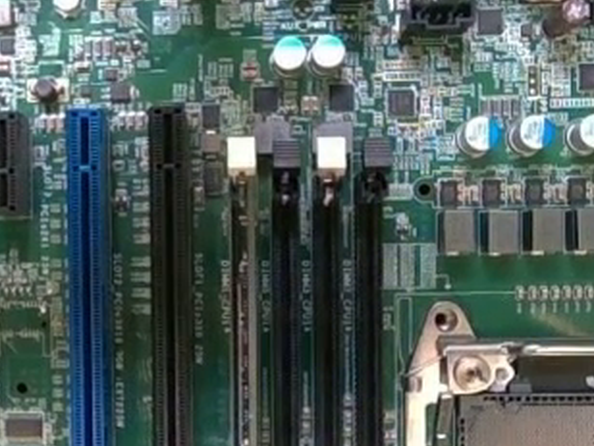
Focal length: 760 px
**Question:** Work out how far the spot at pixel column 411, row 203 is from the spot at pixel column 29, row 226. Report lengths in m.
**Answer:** roughly 0.097 m

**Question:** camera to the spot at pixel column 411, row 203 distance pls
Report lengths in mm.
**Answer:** roughly 196 mm

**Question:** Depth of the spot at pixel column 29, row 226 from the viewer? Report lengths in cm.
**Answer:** roughly 19.0 cm

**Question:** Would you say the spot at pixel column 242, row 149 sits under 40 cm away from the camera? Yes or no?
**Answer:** yes

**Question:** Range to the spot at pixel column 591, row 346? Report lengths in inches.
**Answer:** roughly 7.5 in

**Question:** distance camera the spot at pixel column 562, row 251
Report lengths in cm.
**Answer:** roughly 19.3 cm

